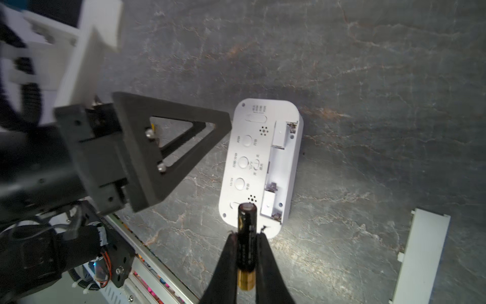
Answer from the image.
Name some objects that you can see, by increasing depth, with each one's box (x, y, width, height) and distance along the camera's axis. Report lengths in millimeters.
white plastic battery cover: [390, 208, 60, 96], 161 mm
white plastic electronic device: [219, 99, 84, 139], 183 mm

